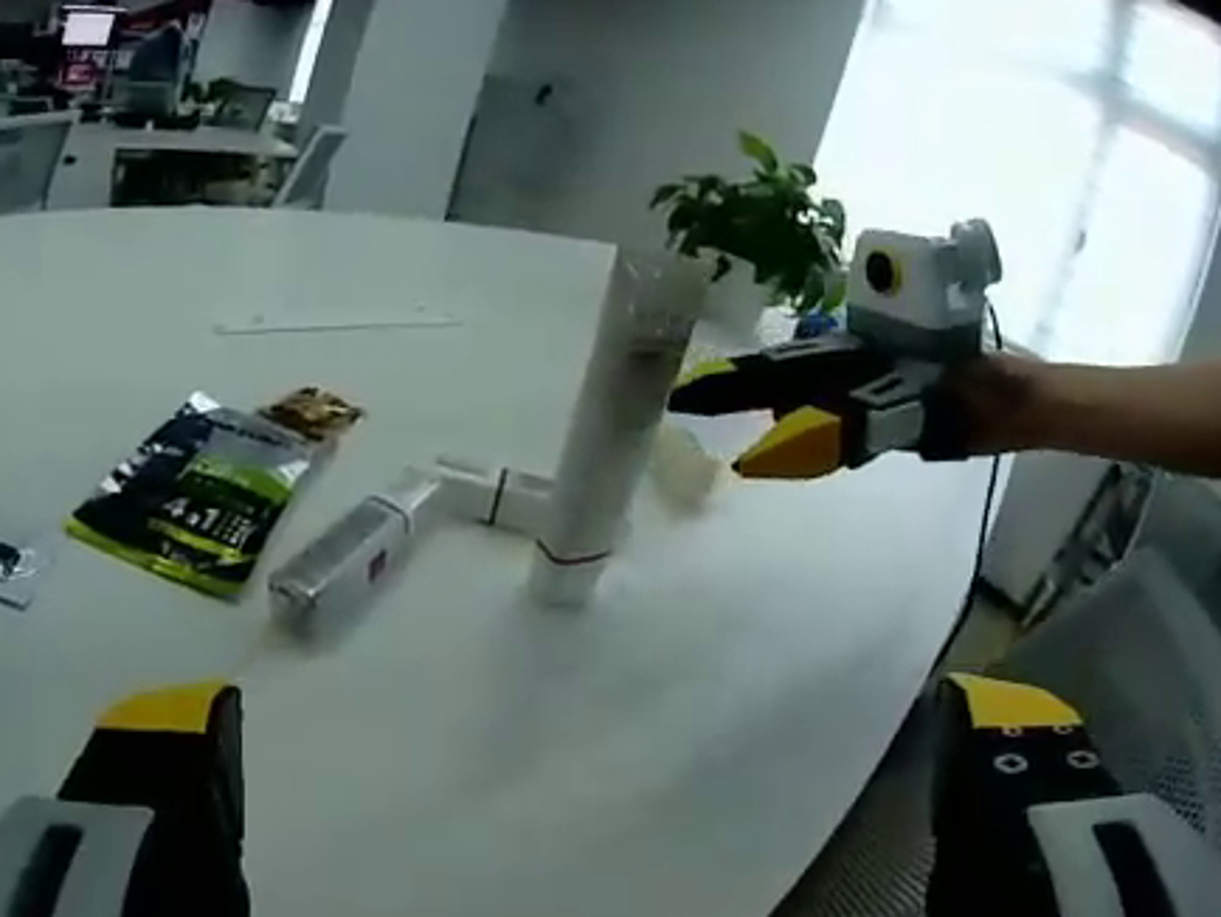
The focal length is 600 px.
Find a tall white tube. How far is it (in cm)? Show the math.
Pixel: (606, 420)
Endpoints: (573, 417), (650, 442)
Size in the image = sqrt((650 - 573)**2 + (442 - 417)**2) = 81 px
Real size ~ 3.8 cm
Distance from the camera = focal length * real size / size in the image = 600 * 3.8 / 81 = 28.1 cm
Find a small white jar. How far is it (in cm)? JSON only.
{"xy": [496, 488], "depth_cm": 34.3}
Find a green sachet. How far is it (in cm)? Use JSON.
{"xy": [201, 488], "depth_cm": 28.3}
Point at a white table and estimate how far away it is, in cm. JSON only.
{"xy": [102, 308], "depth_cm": 43.3}
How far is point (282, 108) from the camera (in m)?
4.307
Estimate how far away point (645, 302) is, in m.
0.240
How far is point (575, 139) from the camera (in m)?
3.163
